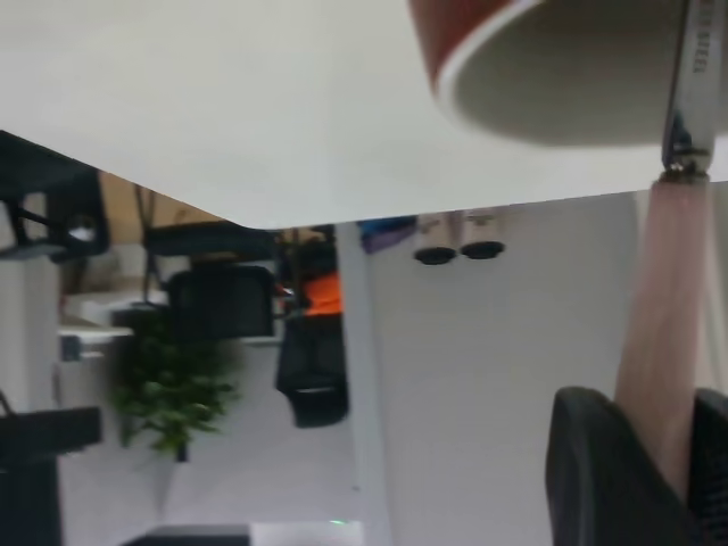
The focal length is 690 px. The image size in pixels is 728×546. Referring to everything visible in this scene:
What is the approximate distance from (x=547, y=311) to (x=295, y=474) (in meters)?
1.327

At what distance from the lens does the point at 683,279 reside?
11.3 cm

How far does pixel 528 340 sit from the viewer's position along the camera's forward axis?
4.022 ft

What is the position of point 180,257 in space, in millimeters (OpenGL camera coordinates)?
(-567, 70, -2068)

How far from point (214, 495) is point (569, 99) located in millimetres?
2412

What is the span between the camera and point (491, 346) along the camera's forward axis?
4.082 feet

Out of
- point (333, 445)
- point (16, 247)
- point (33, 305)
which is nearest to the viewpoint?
point (16, 247)

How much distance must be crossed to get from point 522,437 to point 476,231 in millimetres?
371

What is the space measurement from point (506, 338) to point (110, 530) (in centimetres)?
167.4

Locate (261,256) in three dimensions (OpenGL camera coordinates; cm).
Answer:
(-32.1, 7.2, -201.9)

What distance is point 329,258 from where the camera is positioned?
6.794 ft

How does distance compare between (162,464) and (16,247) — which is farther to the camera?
(162,464)

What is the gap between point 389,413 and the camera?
4.256 ft

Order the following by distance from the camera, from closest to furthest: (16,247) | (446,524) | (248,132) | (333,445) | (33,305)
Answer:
(248,132) → (446,524) → (16,247) → (33,305) → (333,445)

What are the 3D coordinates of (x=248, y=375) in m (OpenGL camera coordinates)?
(-0.413, -0.318, -2.339)

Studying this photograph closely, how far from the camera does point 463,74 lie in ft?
0.362

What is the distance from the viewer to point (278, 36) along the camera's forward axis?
0.272 meters

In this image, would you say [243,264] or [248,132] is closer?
[248,132]

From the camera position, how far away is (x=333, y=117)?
1.170 feet

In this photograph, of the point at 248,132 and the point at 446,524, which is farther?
the point at 446,524

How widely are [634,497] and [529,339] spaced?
1.164 m

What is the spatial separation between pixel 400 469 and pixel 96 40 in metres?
1.122

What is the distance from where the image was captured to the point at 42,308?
6.630 feet
